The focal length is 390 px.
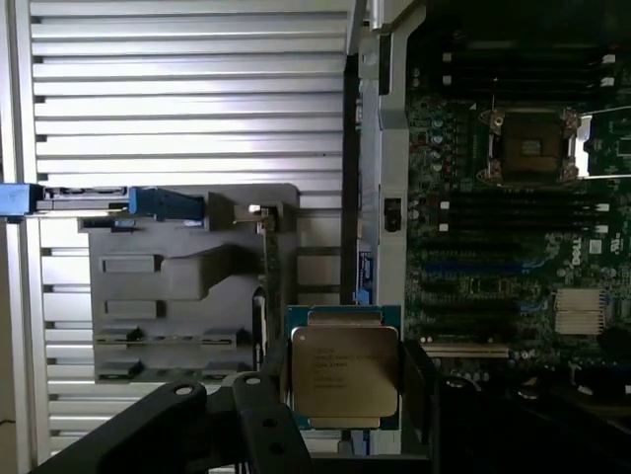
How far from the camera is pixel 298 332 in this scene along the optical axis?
14.0 cm

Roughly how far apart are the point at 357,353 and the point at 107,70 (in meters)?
0.404

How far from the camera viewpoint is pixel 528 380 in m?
0.382

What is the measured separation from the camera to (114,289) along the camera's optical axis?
39.4 centimetres

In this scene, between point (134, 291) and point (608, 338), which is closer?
point (608, 338)

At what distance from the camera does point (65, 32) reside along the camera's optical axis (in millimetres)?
393

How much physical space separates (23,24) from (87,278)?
0.268 meters

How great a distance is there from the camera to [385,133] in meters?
0.225

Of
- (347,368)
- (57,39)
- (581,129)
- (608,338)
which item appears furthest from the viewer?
(57,39)

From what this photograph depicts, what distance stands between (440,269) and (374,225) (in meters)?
0.160

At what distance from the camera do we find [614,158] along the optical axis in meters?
0.373

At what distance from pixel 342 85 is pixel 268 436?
369mm

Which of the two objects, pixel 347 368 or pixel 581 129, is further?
pixel 581 129

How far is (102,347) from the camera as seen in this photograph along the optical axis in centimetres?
38.8

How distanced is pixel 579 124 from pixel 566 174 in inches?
1.87

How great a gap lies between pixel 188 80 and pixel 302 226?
0.619 feet

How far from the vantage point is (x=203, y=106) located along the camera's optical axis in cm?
39.5

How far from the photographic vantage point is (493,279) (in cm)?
38.2

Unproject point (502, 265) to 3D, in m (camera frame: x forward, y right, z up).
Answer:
(0.381, 0.185, -0.023)

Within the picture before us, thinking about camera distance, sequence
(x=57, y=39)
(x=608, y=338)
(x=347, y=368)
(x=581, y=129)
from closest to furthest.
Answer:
(x=347, y=368)
(x=608, y=338)
(x=581, y=129)
(x=57, y=39)

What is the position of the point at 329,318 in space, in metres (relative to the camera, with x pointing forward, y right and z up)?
(0.144, 0.006, -0.029)

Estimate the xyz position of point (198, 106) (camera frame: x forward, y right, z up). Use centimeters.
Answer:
(39.5, -11.9, 13.8)

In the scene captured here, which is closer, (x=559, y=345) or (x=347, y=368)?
(x=347, y=368)
